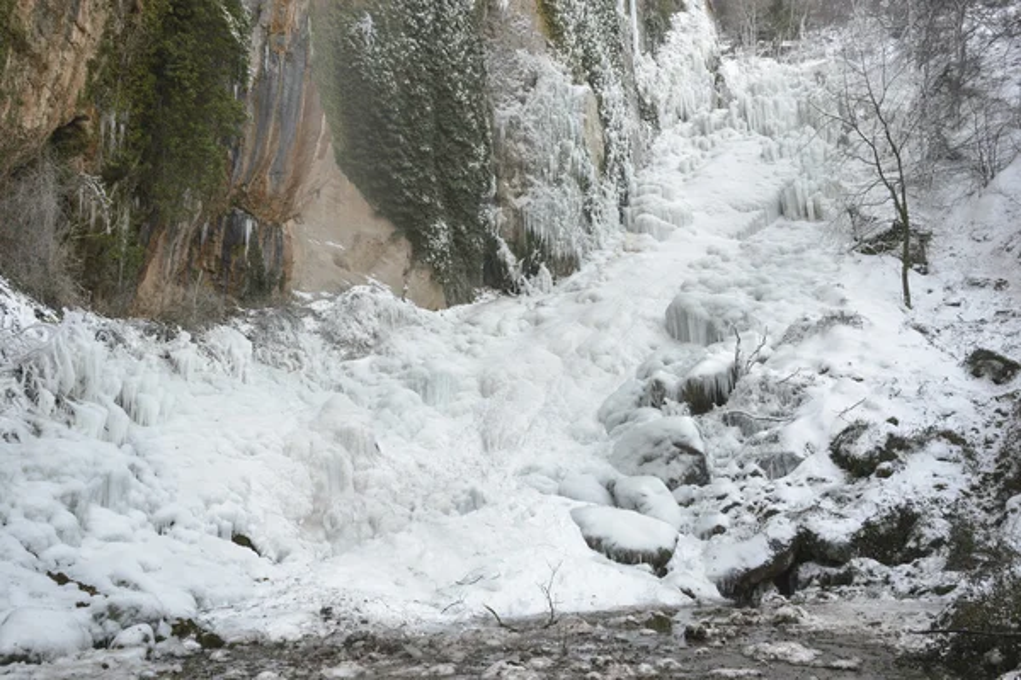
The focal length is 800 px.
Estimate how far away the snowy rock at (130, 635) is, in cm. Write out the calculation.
Opposite edges: (111, 643), (155, 636)
Actual size: about 32.9 cm
Apparent size = sqrt((155 - 111)^2 + (643 - 636)^2) = 45 px
Depth = focal length * actual size / apparent size = 800 * 32.9 / 45 = 584.9 cm
